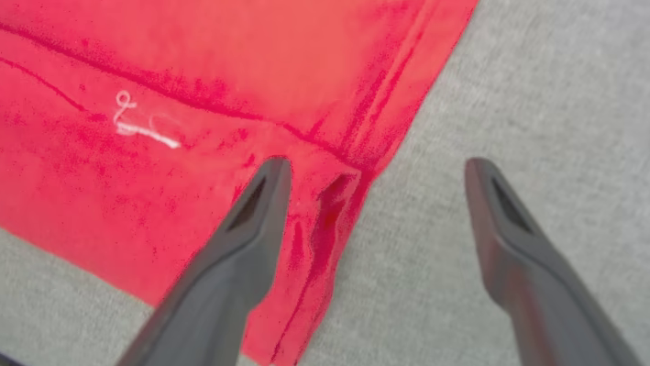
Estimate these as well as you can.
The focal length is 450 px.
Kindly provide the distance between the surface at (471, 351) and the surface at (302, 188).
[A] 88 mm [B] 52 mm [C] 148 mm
A
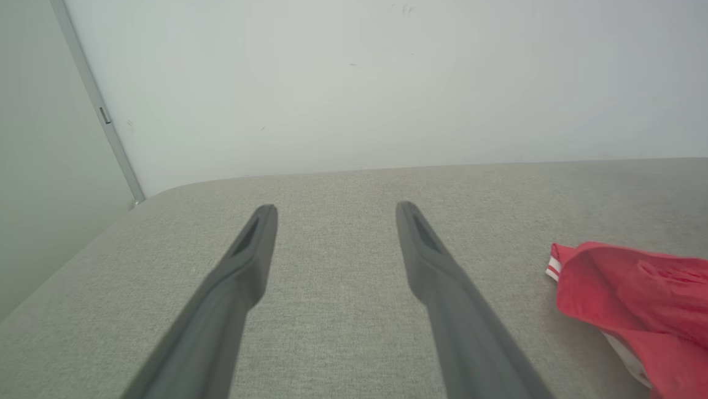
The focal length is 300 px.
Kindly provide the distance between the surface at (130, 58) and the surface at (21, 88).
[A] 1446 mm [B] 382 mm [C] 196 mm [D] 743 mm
C
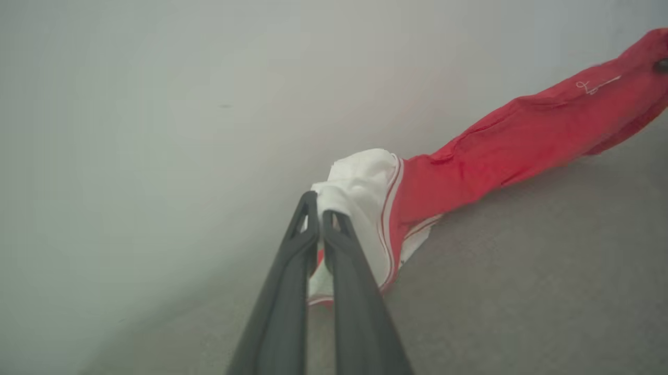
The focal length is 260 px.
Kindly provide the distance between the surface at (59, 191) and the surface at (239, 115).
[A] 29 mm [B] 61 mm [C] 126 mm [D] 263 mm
D
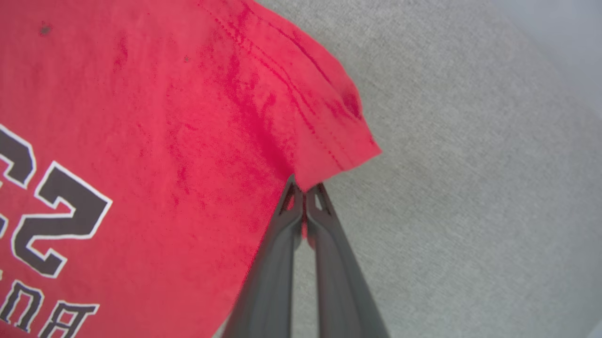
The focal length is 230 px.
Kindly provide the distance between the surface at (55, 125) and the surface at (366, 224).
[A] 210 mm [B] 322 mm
A
